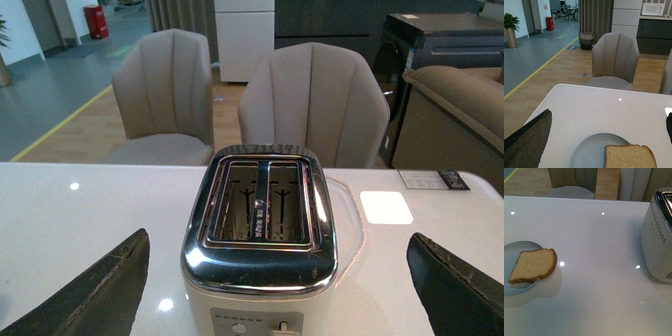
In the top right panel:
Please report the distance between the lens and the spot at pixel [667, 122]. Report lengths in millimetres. 95
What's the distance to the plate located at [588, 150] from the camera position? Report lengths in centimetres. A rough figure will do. 45
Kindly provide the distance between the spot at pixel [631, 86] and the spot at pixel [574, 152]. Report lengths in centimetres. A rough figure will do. 92
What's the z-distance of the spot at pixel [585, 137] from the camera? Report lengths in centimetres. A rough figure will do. 49
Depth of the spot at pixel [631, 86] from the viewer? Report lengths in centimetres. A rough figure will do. 123
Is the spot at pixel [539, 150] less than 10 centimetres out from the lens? Yes
